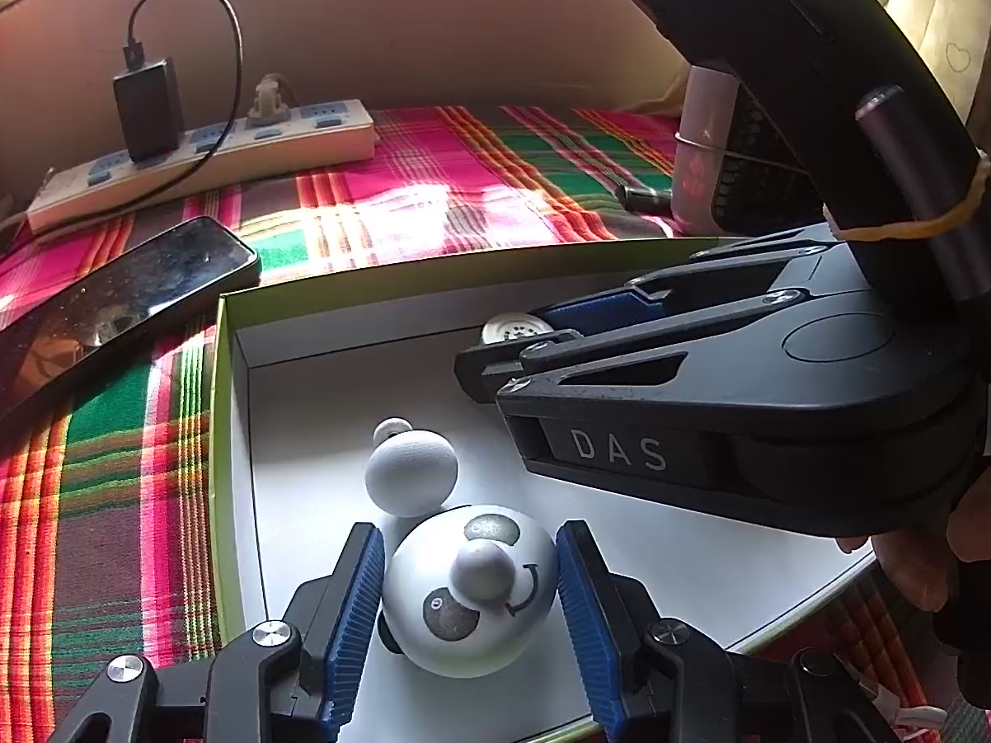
Grasp planning: width of the white ball seen at (415, 465), in millimeters? Answer: 25 mm
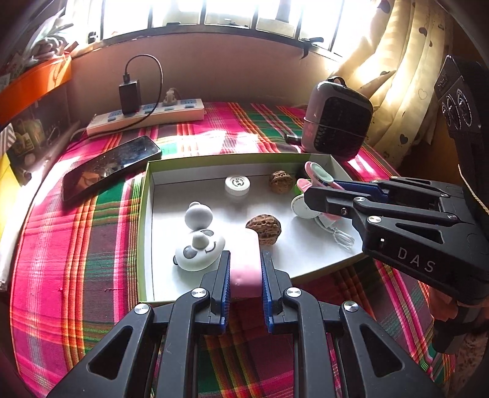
Grasp planning: width of the white cap seen at (237, 185), in millimeters? Answer: 26 mm
